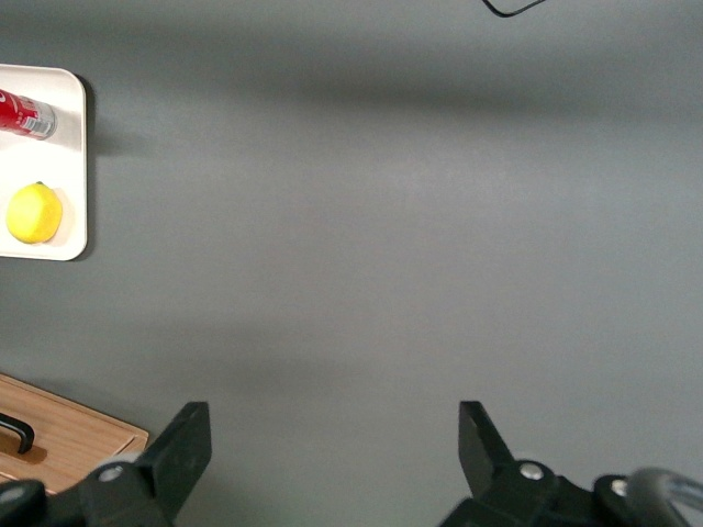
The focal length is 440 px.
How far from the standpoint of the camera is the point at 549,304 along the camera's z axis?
0.61 meters

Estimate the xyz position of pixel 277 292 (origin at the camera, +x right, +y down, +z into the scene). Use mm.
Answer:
(-112, 45, 603)

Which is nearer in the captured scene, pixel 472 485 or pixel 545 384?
pixel 472 485

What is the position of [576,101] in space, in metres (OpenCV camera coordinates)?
(0.289, -0.211, 0.582)

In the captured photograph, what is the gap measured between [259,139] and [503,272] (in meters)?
0.38

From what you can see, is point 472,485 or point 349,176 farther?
point 349,176

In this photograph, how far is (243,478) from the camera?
2.094 ft

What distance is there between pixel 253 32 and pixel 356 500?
2.185 ft

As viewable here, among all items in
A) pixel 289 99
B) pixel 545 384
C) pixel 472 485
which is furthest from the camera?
pixel 545 384

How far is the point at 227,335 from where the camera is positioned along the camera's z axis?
1.993 feet

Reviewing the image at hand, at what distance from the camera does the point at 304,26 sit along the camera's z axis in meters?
0.56

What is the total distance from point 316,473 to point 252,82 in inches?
21.76

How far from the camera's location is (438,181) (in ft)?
1.93

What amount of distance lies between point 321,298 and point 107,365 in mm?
313

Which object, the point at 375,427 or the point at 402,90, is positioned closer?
the point at 402,90

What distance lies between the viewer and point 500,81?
577 millimetres

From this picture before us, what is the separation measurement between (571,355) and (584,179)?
247 mm

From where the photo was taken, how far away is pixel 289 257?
1.961ft

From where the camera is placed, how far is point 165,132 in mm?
574

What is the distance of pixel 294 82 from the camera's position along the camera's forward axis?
1.867 ft

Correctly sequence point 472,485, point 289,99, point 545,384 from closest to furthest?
point 472,485, point 289,99, point 545,384

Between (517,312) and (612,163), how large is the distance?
0.24 m

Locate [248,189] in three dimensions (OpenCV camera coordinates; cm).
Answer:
(-14.7, -9.5, 58.4)
